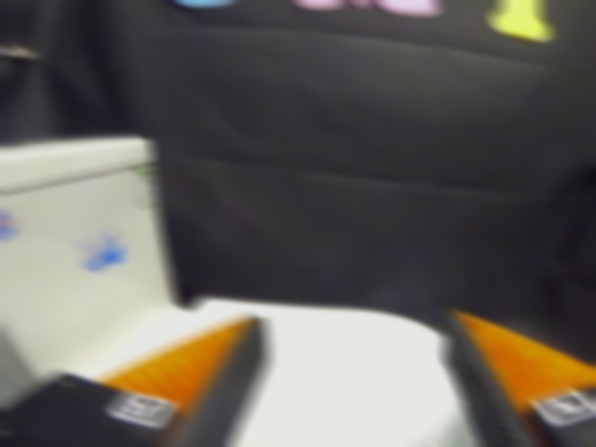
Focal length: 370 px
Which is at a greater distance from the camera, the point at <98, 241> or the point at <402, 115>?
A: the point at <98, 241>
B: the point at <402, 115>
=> B
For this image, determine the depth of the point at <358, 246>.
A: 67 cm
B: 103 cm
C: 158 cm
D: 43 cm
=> B
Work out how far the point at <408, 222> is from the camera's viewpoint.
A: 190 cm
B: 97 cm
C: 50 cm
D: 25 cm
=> B
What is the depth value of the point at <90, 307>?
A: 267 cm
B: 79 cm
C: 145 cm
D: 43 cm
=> D
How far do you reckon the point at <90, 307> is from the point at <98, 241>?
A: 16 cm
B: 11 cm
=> B
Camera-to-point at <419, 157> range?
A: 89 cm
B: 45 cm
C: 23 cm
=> A
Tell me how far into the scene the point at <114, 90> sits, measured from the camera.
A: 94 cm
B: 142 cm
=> A
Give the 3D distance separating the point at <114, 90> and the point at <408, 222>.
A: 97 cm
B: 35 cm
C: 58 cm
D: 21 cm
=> A
